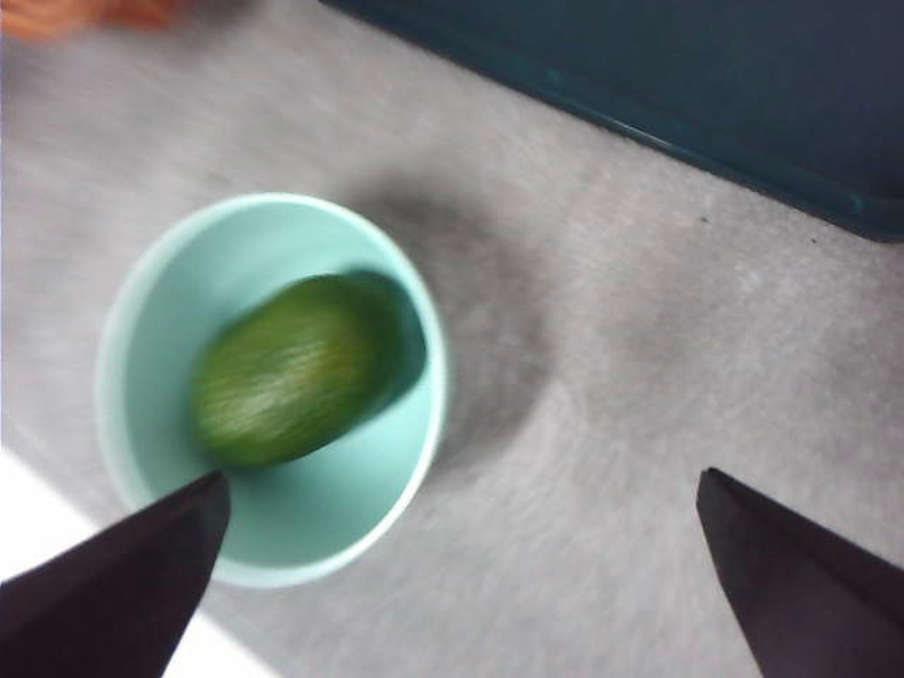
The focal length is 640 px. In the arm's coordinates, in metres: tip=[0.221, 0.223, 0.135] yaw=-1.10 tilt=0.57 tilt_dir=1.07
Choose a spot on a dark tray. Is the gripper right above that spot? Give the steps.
Dark tray: at (777, 95)
Where the gripper would land: (569, 448)
Gap right in the image ≈ 0.070 m
Gap up in the image ≈ 0.117 m
Image right, in the arm's axes = (cos(yaw), sin(yaw)) = (cos(-1.10), sin(-1.10)) = (0.454, -0.891)
Image up, in the arm's axes = (-sin(yaw), cos(yaw)) = (0.891, 0.454)
Move = gap right × image right + gap up × image up = 0.070 × (0.454, -0.891) + 0.117 × (0.891, 0.454) = (0.136, -0.009) m
Target = tip + move = (0.221, 0.223) + (0.136, -0.009) = (0.357, 0.214) m
Length of the move = √(0.136² + (-0.009)²) = 0.136 m
Lined up (within 0.02 m)? 0.136 ≥ 0.02, so no
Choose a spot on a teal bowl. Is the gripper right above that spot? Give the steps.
Teal bowl: at (308, 514)
Where the gripper would land: (569, 448)
Gap right in the image ≈ -0.084 m
Gap up in the image ≈ -0.024 m
Image right, in the arm's axes = (cos(yaw), sin(yaw)) = (cos(-1.10), sin(-1.10)) = (0.454, -0.891)
Image up, in the arm's axes = (-sin(yaw), cos(yaw)) = (0.891, 0.454)
Move = gap right × image right + gap up × image up = -0.084 × (0.454, -0.891) + (-0.024) × (0.891, 0.454) = (-0.060, 0.064) m
Target = tip + move = (0.221, 0.223) + (-0.060, 0.064) = (0.161, 0.287) m
Length of the move = √((-0.060)² + 0.064²) = 0.088 m
Lined up (within 0.02 m)? 0.088 ≥ 0.02, so no
